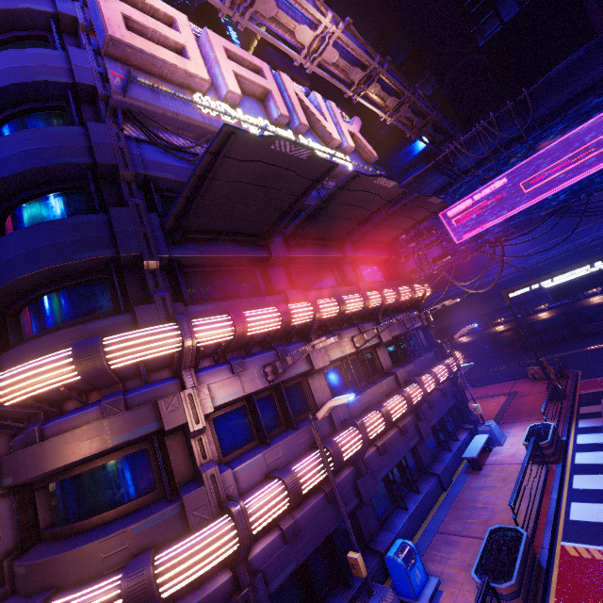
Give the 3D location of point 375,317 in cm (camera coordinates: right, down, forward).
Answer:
(370, 78, 1509)

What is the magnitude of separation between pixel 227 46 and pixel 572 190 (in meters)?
20.1

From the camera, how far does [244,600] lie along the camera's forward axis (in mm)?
6793

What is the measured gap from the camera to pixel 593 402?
16.8 metres

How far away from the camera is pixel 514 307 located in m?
39.6

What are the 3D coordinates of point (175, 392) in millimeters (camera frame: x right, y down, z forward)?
(-3259, 2356, 7812)

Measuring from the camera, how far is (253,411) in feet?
30.7

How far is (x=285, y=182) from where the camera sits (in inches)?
368

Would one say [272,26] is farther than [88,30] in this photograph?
Yes

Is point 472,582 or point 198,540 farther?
point 472,582

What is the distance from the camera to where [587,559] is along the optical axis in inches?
320

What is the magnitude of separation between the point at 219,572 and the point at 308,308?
7.59 metres

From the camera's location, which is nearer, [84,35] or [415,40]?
[84,35]

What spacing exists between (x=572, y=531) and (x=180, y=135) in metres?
18.3

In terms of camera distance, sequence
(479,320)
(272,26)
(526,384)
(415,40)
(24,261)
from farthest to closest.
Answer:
(415,40) → (479,320) → (526,384) → (272,26) → (24,261)

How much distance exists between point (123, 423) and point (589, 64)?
2387 centimetres

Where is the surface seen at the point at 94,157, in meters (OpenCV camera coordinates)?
(-6.06, -4.21, 8.83)

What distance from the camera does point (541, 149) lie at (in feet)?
58.2

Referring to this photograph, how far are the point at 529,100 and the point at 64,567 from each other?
23.4 m

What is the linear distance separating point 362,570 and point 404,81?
94.0 feet

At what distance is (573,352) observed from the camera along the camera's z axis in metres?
27.7

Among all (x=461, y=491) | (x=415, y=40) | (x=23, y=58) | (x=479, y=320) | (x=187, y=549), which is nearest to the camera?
(x=187, y=549)

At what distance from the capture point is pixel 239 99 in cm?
1220
